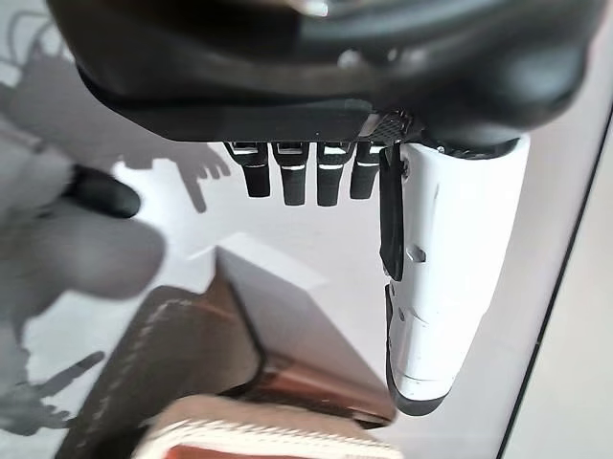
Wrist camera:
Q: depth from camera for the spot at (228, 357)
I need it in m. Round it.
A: 0.67 meters
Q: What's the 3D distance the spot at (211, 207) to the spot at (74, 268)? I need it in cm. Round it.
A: 24 centimeters
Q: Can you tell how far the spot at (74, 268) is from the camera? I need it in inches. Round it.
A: 20 inches
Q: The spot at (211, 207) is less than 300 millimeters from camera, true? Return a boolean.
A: false
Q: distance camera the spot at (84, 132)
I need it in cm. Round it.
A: 49 centimeters
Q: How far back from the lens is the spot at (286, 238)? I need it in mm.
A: 702 millimeters
